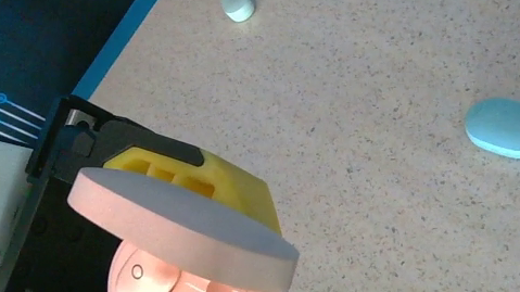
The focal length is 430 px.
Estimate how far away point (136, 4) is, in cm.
74.3
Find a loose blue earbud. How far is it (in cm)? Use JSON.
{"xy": [238, 0], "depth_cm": 55.1}
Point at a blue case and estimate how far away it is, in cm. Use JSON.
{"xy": [507, 128], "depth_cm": 32.8}
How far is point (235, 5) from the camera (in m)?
0.553
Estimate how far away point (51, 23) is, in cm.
69.2
